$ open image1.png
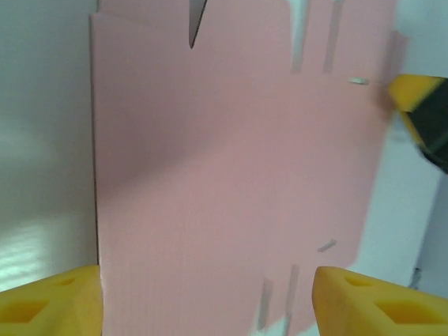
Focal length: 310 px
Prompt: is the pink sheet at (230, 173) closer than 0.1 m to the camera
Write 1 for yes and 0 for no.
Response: 0

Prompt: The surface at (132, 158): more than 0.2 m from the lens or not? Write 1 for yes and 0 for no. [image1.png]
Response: 0

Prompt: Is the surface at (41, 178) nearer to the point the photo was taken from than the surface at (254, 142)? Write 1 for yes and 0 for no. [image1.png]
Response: 1

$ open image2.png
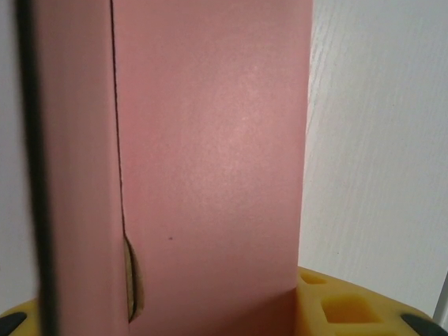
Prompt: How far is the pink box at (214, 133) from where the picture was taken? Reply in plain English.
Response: The depth is 0.063 m.

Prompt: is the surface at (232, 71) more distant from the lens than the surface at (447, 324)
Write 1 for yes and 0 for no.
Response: 0

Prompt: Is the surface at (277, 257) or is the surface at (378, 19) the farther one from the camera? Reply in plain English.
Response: It's the surface at (378, 19).

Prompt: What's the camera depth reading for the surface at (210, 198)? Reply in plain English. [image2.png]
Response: About 0.065 m from the camera.

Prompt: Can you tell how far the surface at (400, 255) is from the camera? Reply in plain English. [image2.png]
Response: 0.214 m, roughly.

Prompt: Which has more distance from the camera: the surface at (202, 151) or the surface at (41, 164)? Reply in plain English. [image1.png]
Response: The surface at (202, 151) lies farther out.

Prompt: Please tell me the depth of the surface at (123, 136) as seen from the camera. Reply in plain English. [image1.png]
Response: I'd say 0.123 m.

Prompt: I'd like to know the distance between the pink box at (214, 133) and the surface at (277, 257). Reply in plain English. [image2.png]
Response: About 0.032 m apart.

